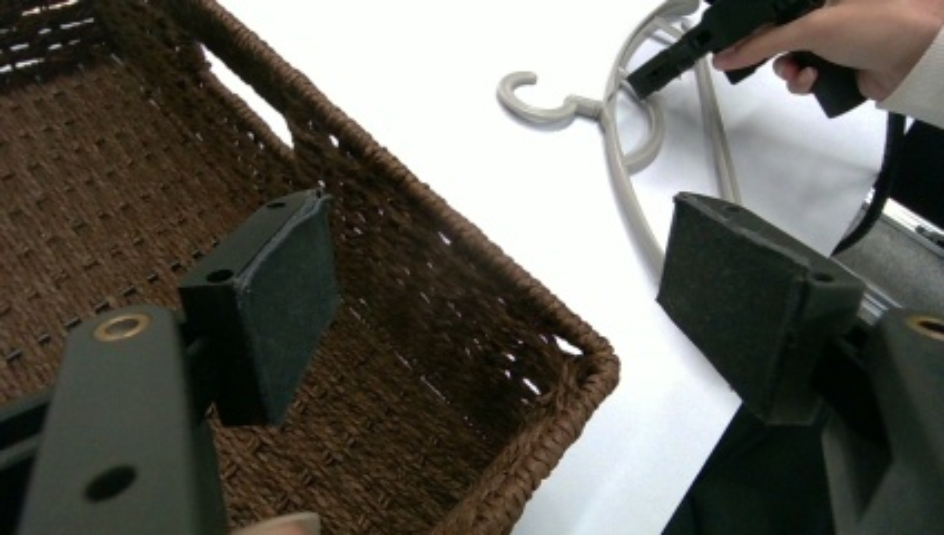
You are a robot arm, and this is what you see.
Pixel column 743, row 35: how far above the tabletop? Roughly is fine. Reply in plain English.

Pixel column 743, row 35 is 0.09 m above the tabletop.

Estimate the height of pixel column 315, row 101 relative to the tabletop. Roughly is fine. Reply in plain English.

Measured up from the tabletop, pixel column 315, row 101 is at 0.12 m.

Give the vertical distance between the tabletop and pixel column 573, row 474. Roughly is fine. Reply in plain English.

Relative to the tabletop, the height of pixel column 573, row 474 is 0.00 m.

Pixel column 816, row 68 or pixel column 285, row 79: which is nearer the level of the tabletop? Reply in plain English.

Of pixel column 816, row 68 and pixel column 285, row 79, pixel column 816, row 68 is lower.

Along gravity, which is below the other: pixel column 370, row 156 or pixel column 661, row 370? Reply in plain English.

Of pixel column 370, row 156 and pixel column 661, row 370, pixel column 661, row 370 is lower.

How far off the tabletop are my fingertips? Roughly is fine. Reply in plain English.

To bring its tips level with the tabletop, the hand must descend 0.15 m.

